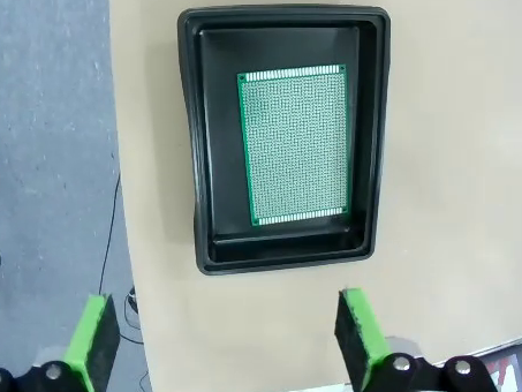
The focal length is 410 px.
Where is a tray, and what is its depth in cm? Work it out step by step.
Pixel: (379, 121)
Edges: (190, 141), (384, 136)
Span in pixels = √((384 − 190)² + (141 − 136)²) = 194 px
Physical span ≈ 13.3 cm
Distance from the camera = focal length × physical span ÷ span in pixels = 410 × 13.3 ÷ 194 = 28.1 cm
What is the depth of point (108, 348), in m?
0.127
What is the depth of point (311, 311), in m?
0.365
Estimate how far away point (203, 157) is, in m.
0.275
